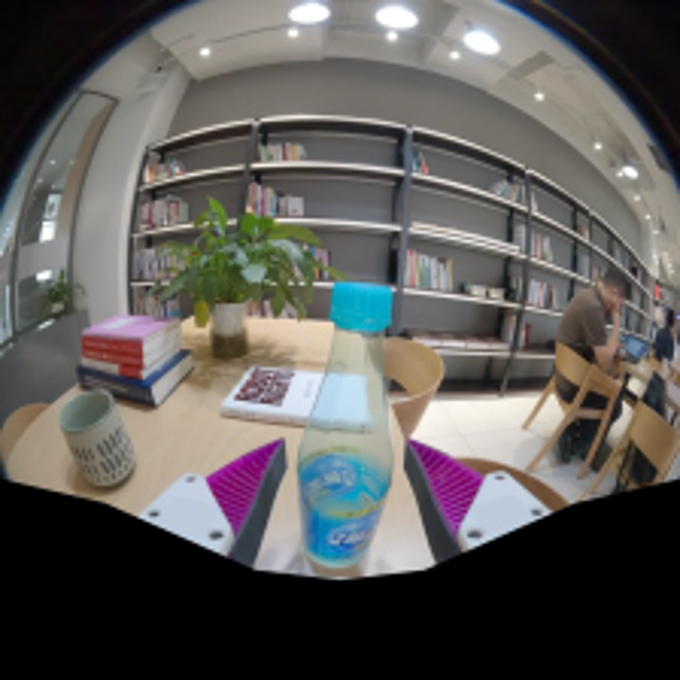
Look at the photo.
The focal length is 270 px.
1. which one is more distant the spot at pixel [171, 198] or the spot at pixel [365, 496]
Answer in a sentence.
The more distant is the spot at pixel [171, 198].
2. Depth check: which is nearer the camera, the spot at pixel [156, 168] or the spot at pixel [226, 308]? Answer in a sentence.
The spot at pixel [226, 308] is closer to the camera.
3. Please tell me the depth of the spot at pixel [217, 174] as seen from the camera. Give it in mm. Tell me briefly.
1526 mm from the camera.
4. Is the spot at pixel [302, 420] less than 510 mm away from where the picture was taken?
Yes
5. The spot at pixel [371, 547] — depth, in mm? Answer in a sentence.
The camera is 188 mm from the spot at pixel [371, 547].
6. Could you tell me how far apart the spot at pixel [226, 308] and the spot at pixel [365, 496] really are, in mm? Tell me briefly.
Approximately 536 mm.
